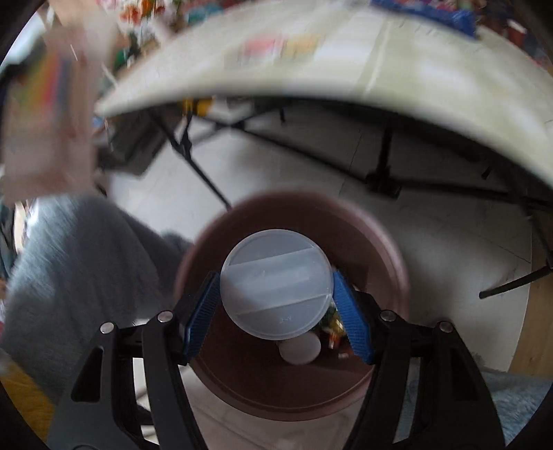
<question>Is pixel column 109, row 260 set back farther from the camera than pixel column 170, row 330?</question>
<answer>yes</answer>
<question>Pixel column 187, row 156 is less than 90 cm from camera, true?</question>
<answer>yes</answer>
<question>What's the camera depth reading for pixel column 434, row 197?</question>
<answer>It's roughly 51.1 cm from the lens.</answer>
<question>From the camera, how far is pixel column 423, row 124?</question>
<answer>Maybe 6.7 cm.</answer>
